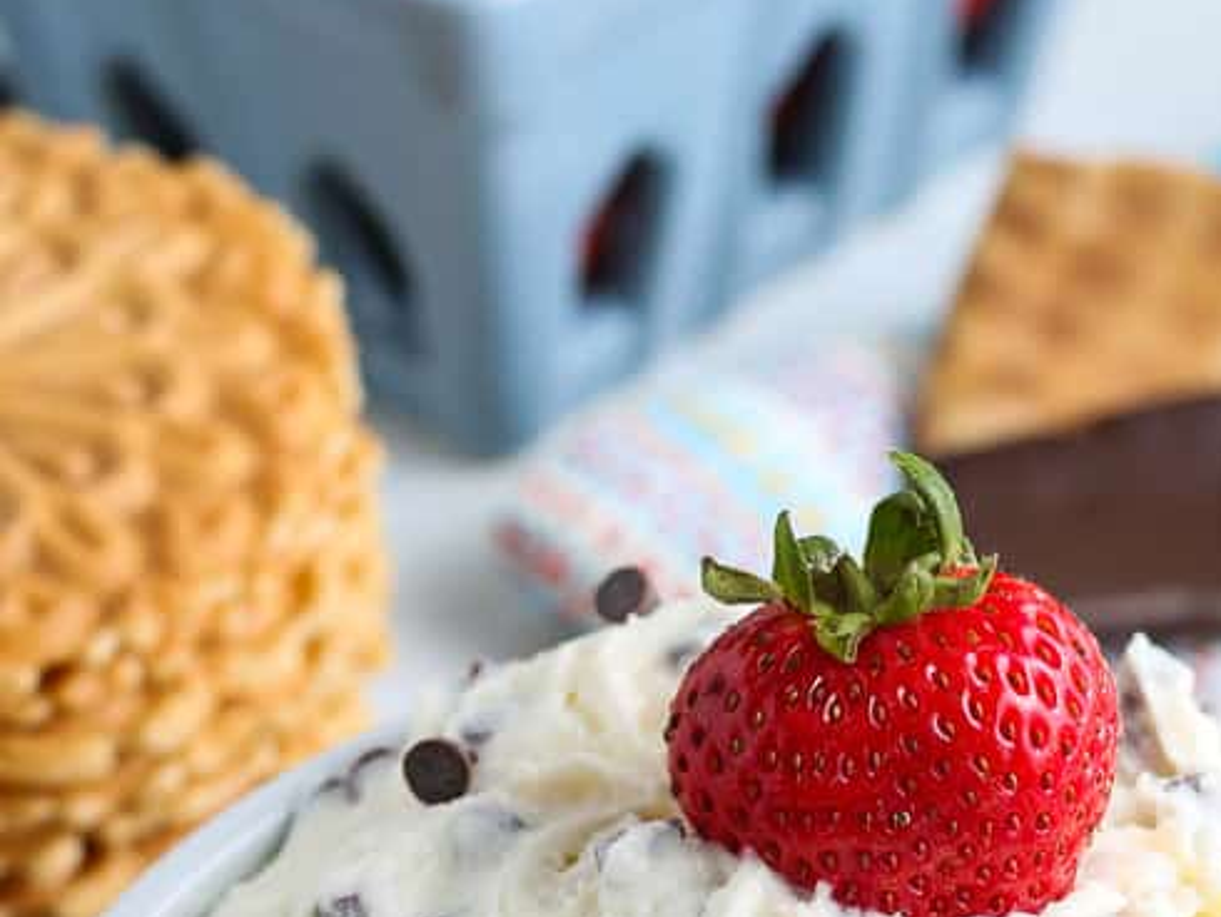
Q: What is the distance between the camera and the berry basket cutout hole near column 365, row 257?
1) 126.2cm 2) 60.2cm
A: 2
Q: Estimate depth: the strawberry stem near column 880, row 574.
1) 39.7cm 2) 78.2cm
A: 1
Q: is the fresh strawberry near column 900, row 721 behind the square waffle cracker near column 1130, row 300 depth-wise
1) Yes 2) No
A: 2
